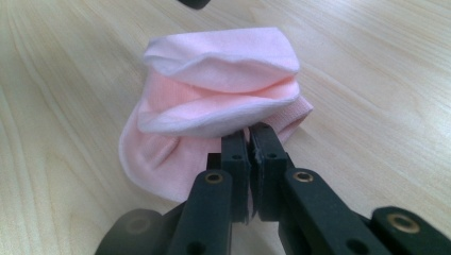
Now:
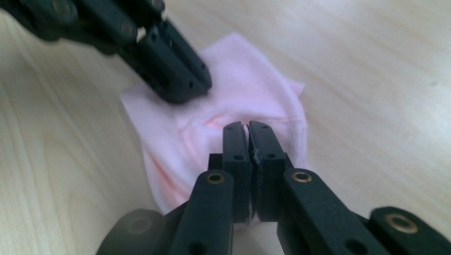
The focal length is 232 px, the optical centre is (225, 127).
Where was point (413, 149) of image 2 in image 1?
[442, 158]
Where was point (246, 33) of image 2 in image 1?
hidden
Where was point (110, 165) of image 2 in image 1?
[114, 181]
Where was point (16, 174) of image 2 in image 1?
[15, 193]
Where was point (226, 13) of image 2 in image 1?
[232, 23]
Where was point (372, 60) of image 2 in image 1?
[387, 64]
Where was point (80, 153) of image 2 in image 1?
[83, 169]
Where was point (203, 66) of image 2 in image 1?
moved
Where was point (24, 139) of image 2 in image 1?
[26, 156]
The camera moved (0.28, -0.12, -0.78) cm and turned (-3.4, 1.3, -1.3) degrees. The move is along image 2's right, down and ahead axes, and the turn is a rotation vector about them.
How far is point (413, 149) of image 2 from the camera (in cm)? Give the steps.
Match in image 1: (442, 158)
Lens distortion: small
Corrected for the turn = (442, 158) rotated by (3.4, -1.3, 1.3) degrees = (430, 148)
Disparity in x = 430 − 413 = 17 px
Pixels from centre = 430 − 225 = 205 px
Depth = (focal length × move right − pixels from centre × move ahead) ÷ disparity = (232 × 0.28 − 205 × (-0.78)) ÷ 17 = (64.96 − (-159.9)) ÷ 17 = 224.86 ÷ 17 = 13.2 cm
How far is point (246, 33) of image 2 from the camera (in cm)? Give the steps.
Match in image 1: hidden, so can't triangulate
Estimated depth ≈ 17.6 cm
